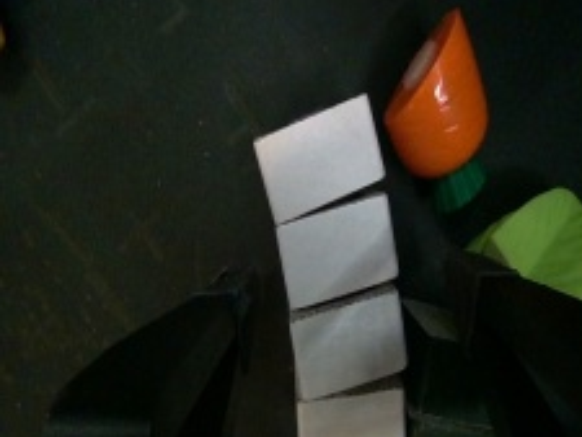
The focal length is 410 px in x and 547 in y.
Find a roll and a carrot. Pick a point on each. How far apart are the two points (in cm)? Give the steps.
Roll: at (332, 218), depth ≈ 13.4 cm
Carrot: at (438, 96), depth ≈ 14.0 cm
Offset in the image plane ≈ 4.8 cm
Depth offset = 14.0 − 13.4 = 0.6 cm
Total distance = √(offset in the image plane² + depth offset²) = √(4.8² + 0.6²) = 4.8 cm
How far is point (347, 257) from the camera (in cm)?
13.5
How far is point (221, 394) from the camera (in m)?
0.115
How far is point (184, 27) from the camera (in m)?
0.161
